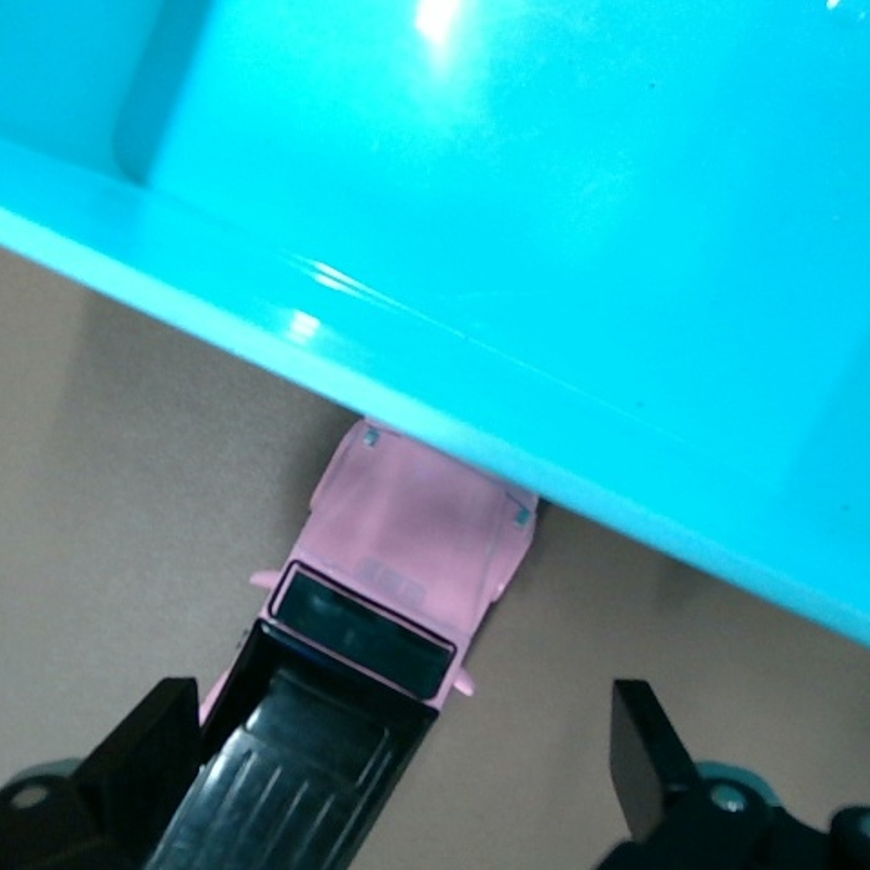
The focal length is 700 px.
The scene depth at the jeep at (401, 560) is 13.4 centimeters.
The planar move that aligns the end effector with the jeep at (401, 560) is 0.0 centimeters left and 3.9 centimeters up.
